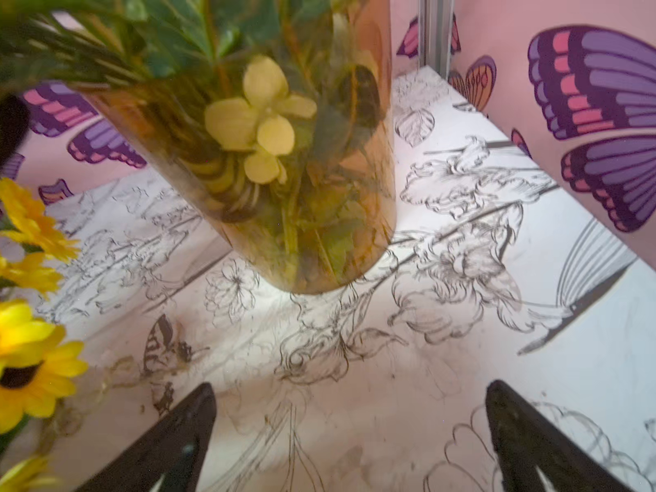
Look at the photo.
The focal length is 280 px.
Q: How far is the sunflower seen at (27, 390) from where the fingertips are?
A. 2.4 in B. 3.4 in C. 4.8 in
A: C.
